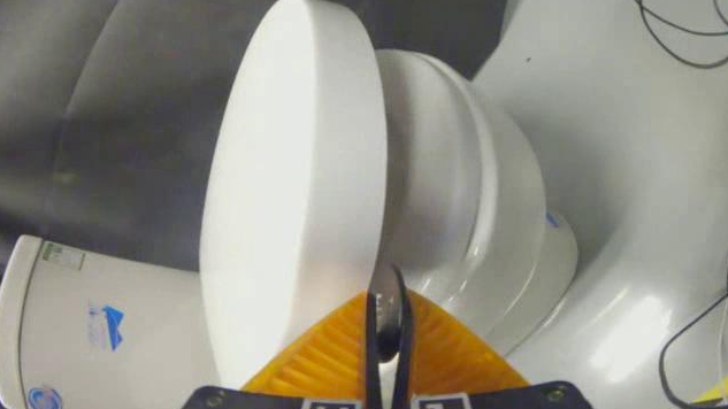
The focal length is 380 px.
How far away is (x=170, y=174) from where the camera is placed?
2.305ft

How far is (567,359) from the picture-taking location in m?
0.46

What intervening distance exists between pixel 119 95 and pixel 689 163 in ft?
3.06

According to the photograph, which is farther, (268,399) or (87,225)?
(87,225)

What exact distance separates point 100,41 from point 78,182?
1.119 ft

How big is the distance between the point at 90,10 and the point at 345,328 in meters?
0.66

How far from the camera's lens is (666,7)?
0.41 metres

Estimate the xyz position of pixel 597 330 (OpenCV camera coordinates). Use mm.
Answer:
(332, 225, 448)

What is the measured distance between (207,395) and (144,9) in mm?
642

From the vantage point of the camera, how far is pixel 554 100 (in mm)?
615

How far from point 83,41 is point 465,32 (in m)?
0.76

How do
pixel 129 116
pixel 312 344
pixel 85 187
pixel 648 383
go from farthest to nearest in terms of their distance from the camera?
pixel 85 187
pixel 129 116
pixel 648 383
pixel 312 344

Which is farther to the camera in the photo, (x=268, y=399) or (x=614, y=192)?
(x=614, y=192)

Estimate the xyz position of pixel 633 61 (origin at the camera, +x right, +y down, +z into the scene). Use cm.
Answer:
(46.5, -26.7, 48.3)

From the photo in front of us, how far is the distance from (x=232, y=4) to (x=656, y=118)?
718 millimetres

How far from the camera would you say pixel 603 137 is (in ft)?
1.73

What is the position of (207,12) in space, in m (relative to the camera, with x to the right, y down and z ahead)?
(-0.265, -0.350, 0.503)

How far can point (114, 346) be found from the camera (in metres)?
0.37

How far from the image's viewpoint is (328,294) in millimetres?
149

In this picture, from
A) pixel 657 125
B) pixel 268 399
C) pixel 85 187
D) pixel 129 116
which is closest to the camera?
pixel 268 399

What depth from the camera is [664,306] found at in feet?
1.24

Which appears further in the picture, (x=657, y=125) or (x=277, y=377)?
(x=657, y=125)

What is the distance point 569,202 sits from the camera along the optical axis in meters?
0.56
